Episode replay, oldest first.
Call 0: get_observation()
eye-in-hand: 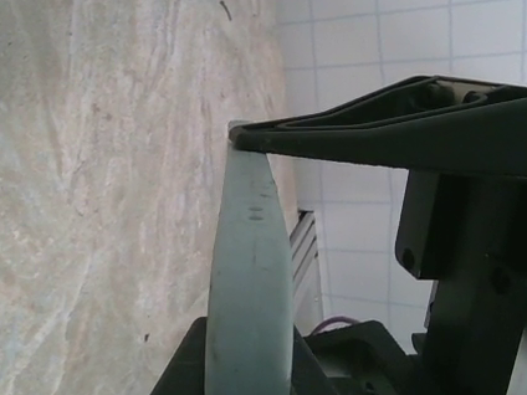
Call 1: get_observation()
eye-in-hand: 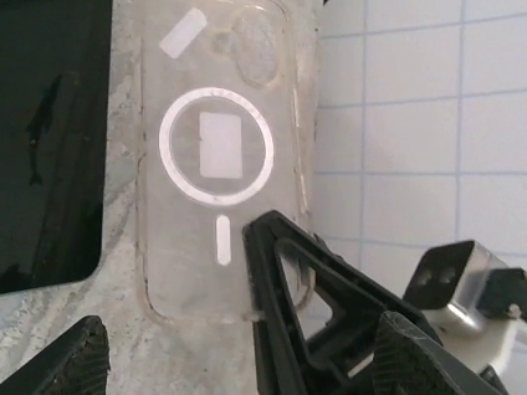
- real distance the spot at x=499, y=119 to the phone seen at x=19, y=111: 40.2 cm
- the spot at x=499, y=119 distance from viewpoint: 43.8 cm
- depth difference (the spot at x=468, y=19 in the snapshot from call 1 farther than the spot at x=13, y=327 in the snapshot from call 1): 27.6 cm
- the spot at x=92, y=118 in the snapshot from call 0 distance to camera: 29.0 cm
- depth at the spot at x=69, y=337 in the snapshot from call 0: 27.9 cm
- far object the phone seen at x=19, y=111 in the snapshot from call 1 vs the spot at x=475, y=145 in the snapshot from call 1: The spot at x=475, y=145 in the snapshot from call 1
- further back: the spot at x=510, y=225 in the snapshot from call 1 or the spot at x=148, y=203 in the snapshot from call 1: The spot at x=510, y=225 in the snapshot from call 1
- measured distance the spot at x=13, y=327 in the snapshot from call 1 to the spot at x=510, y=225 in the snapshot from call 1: 39.2 cm
